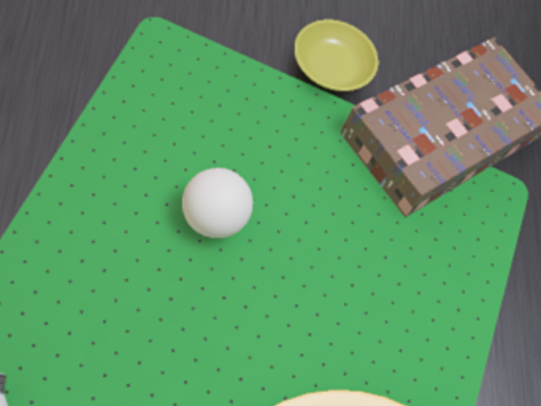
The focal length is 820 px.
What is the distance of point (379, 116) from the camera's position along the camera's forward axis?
0.692m

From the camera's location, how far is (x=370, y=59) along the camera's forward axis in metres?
0.757

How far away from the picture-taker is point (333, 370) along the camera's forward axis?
62.5cm

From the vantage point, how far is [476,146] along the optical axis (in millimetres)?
698

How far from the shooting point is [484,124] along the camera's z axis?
0.711 m
